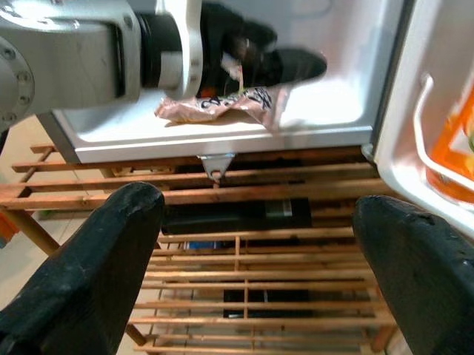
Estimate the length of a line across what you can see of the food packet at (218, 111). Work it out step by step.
True size ≈ 15.9 cm
Opposite edges: (155, 115), (283, 107)
Apparent size = √((283 − 155)² + (115 − 107)²) = 128 px
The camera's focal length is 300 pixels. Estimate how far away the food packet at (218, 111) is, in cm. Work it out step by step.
Distance = focal length × true size ÷ apparent size = 300 × 15.9 ÷ 128 = 37.3 cm
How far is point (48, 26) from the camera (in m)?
0.149
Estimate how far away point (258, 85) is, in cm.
23.5
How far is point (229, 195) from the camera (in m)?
0.339
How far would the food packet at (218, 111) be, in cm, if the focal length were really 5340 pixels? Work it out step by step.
Distance = focal length × true size ÷ apparent size = 5340 × 15.9 ÷ 128 = 663.3 cm
